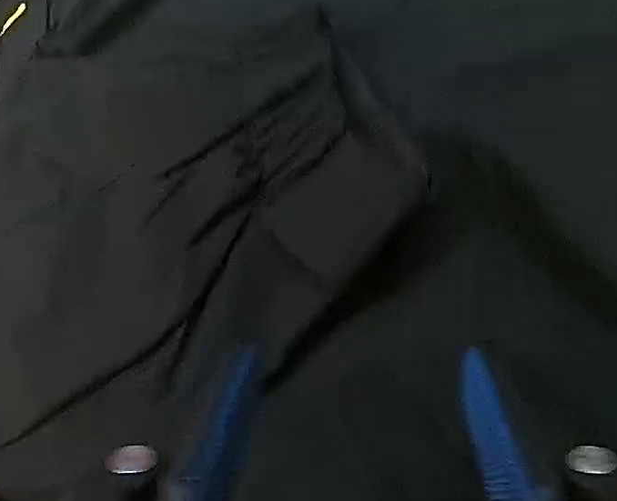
Pixel (409, 432) — depth? Use cm. Answer: 13 centimetres
From where this photo was taken, how far away is the black garment at pixel (551, 143)? Use cm. Answer: 13 centimetres
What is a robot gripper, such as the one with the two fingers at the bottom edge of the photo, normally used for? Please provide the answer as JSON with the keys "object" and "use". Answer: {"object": "robot gripper", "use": "grasping and holding objects"}
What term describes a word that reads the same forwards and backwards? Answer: A palindrome
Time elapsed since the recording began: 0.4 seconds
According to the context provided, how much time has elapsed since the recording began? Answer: The time elapsed since the recording began is 0.4 seconds.
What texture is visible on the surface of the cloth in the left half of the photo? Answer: Creases and folds
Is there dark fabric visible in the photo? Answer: Yes, there is.
